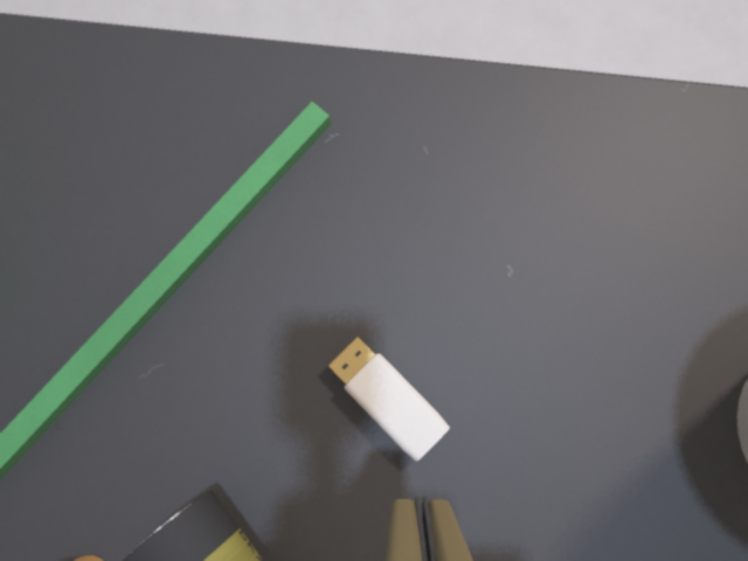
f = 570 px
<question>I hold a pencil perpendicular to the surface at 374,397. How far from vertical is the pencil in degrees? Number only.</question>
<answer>0</answer>
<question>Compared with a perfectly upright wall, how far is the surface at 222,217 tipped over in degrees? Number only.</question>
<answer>89</answer>
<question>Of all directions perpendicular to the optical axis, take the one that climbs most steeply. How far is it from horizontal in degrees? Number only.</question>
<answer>9</answer>
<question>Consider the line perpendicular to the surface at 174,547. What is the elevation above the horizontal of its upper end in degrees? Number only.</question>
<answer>71</answer>
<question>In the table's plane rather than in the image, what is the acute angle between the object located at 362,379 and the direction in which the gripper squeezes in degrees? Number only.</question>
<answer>44</answer>
